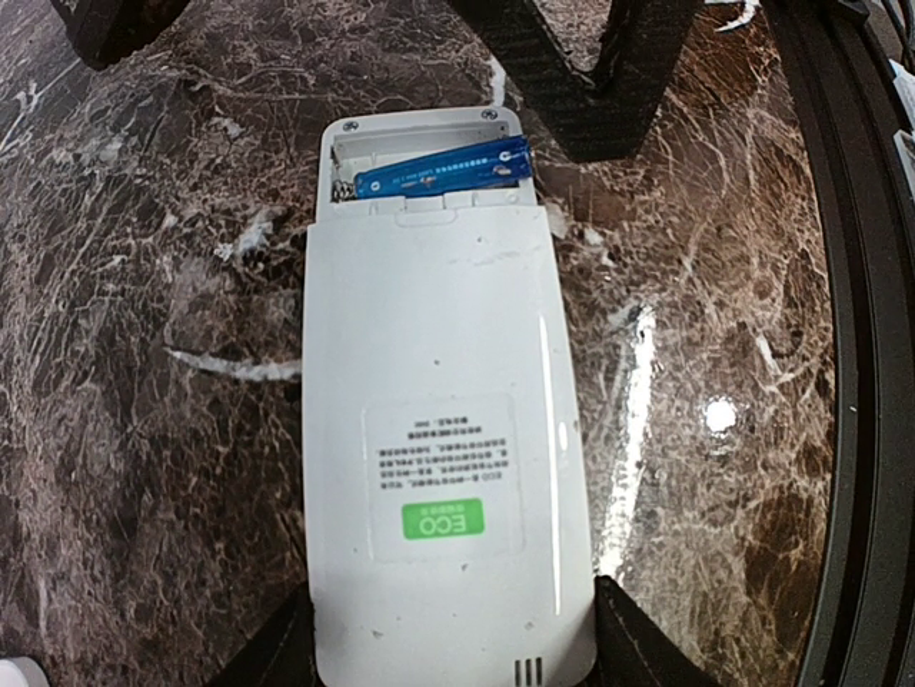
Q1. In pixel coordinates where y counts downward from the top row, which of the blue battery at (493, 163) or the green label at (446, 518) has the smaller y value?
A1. the blue battery

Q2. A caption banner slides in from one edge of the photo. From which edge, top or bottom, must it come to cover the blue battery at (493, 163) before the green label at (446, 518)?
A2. top

